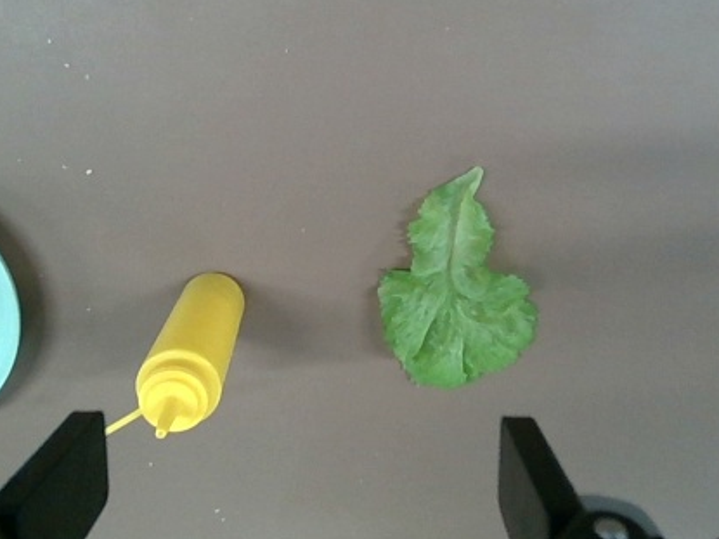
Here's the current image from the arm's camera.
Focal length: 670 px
To get my fingers lined up with the yellow squeeze bottle at x=179, y=383, which way and how far do I move sideways? Give it in cm.
8.1 to the left

Distance from the end of the fingers to the leaf at x=459, y=321, please. Give it in cm. Number only.
35.4

What distance along the pointing axis separates the jaws from the yellow squeeze bottle at x=179, y=383? Give it in cm. Number only.
18.9

